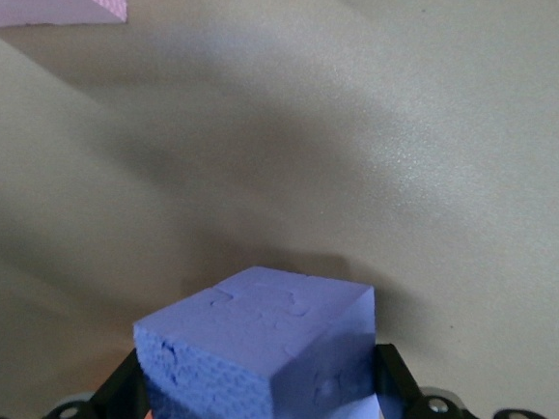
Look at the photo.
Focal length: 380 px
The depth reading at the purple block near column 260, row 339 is 110 mm.
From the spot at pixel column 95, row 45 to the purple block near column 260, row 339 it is 136 mm.
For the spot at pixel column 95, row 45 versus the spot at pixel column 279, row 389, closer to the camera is the spot at pixel column 279, row 389.
